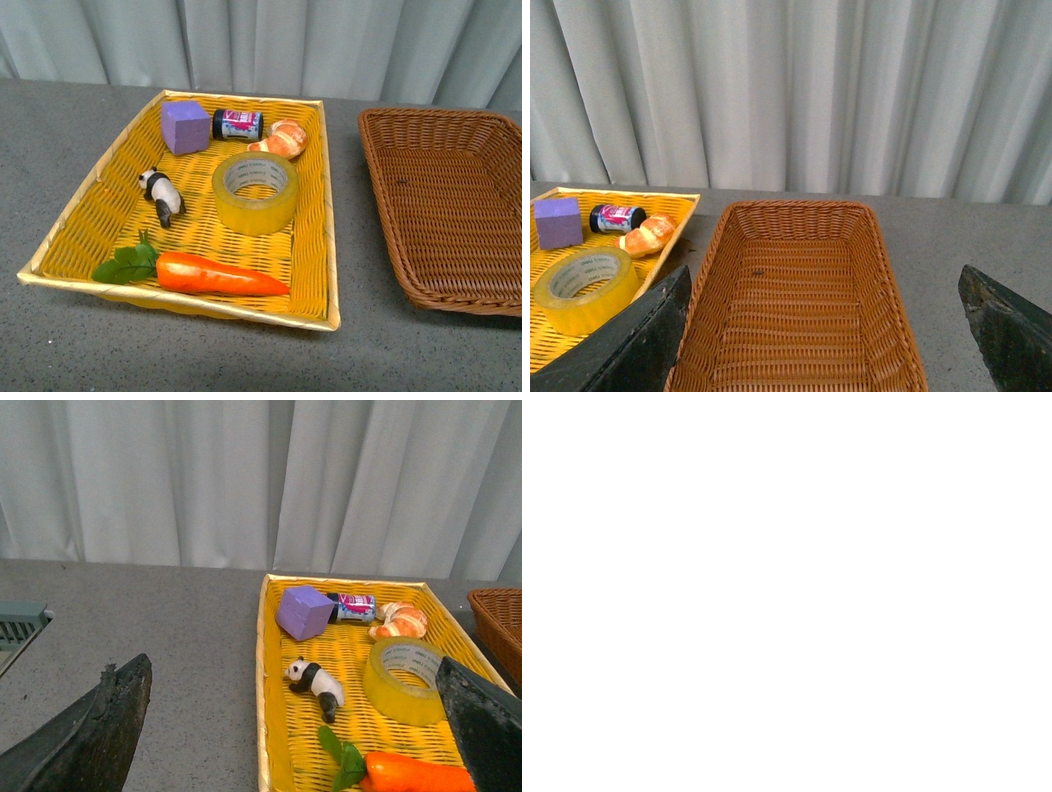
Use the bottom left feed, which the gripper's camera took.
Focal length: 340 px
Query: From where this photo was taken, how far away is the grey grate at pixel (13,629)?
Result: The grey grate at pixel (13,629) sits about 57.7 cm away.
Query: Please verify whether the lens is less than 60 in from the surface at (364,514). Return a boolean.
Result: True
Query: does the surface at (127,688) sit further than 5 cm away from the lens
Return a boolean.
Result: True
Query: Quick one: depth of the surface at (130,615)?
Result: It's roughly 57.6 cm from the lens.
